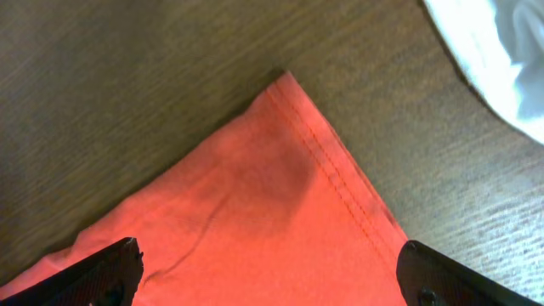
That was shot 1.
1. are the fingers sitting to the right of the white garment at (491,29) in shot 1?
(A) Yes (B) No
B
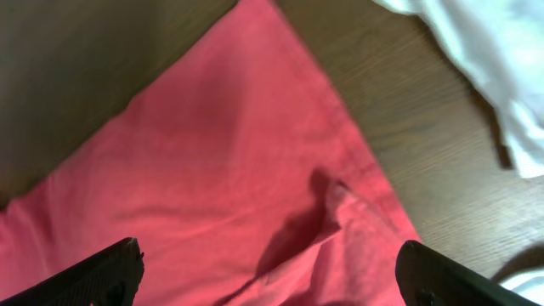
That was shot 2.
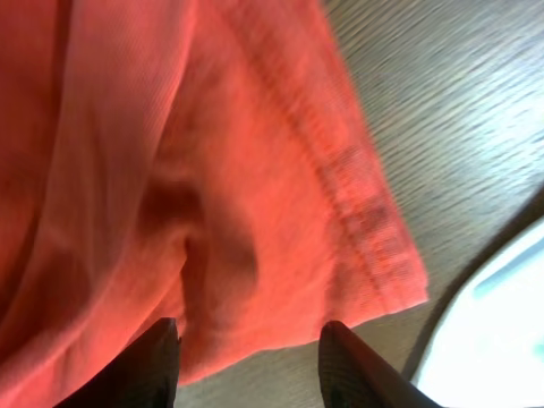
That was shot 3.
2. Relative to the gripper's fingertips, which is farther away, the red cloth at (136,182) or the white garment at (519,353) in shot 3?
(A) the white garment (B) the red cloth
A
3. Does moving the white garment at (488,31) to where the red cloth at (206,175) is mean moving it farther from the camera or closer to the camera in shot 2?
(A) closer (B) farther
B
